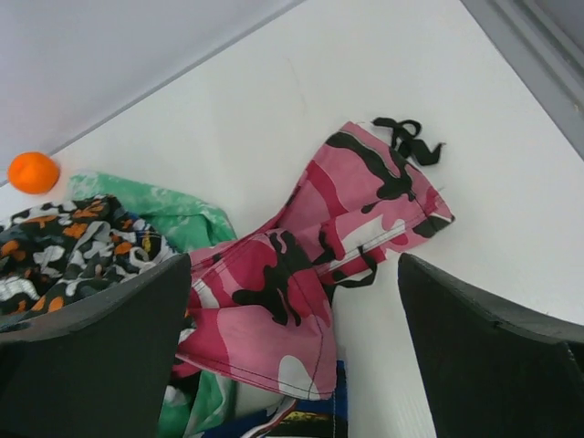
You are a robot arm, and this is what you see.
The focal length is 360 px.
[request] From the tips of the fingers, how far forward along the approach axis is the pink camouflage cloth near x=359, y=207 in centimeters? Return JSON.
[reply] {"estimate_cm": 15.6}
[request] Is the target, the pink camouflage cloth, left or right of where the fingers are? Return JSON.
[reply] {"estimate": "right"}
